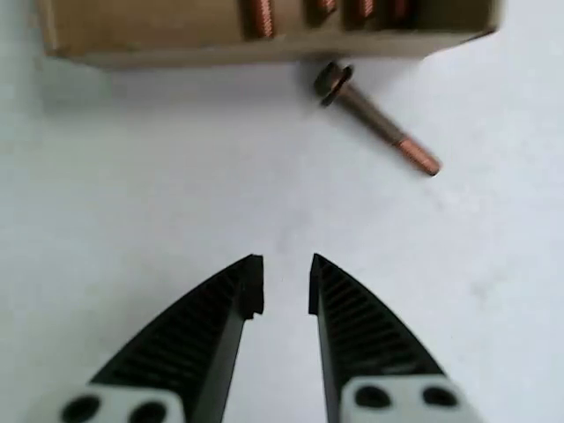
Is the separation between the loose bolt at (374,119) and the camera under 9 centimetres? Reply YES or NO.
NO
